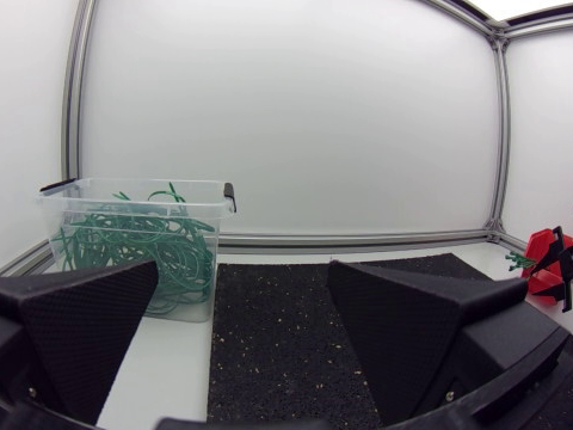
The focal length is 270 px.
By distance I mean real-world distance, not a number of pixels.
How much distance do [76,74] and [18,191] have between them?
0.303m

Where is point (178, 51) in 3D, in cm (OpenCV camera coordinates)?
(-23.6, -37.4, 50.2)

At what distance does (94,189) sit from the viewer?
0.400 m

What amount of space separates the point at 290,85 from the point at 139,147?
385 mm

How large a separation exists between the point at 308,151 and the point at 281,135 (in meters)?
0.076

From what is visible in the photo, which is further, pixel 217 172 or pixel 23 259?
pixel 217 172

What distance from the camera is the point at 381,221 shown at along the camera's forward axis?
72.1 cm

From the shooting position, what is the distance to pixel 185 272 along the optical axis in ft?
1.040

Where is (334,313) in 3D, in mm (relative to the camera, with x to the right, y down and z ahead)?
(76, 148, 386)

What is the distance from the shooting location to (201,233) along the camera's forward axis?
300mm

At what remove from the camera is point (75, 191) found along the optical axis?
0.362m

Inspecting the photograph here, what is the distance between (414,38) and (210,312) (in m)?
0.845

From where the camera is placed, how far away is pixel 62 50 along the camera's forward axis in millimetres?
364

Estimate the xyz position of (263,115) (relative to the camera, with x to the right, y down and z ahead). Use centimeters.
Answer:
(-4.9, -22.7, 58.6)

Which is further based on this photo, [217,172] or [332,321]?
[217,172]

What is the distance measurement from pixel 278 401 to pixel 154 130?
0.577 metres

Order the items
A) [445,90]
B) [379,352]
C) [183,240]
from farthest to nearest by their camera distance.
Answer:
1. [445,90]
2. [183,240]
3. [379,352]

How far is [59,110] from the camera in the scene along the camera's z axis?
0.415 meters

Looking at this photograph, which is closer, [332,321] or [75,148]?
[332,321]

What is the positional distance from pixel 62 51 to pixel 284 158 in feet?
1.964

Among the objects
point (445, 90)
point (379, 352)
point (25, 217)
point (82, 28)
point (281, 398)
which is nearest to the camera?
point (379, 352)

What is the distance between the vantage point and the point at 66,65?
1.297ft

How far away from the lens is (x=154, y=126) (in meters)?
0.539
